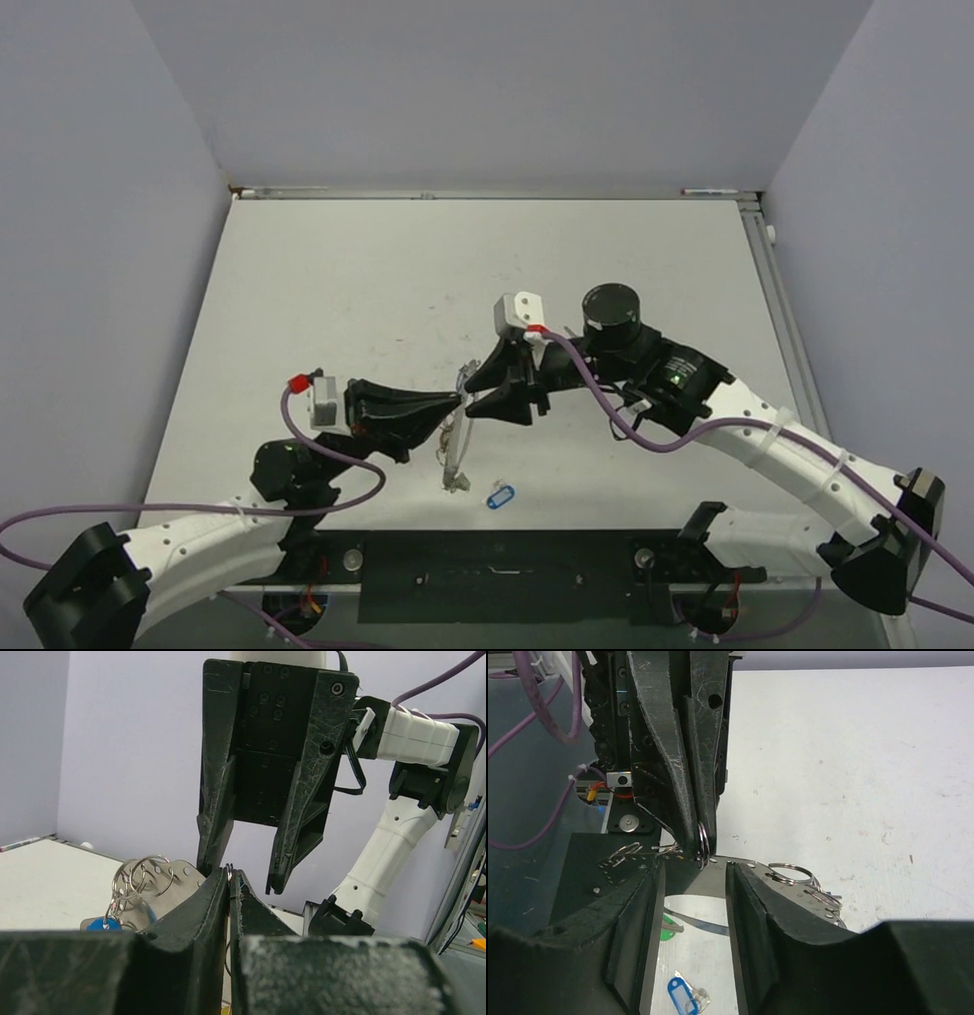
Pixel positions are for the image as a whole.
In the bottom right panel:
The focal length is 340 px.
How far left or right should I steer the arm to line up with the blue-tagged key near (683, 993)? -> Left: 17 mm
If we only count the gripper's forward direction, how far is the blue-tagged key near (683, 993) from the fingertips? -> About 21 mm
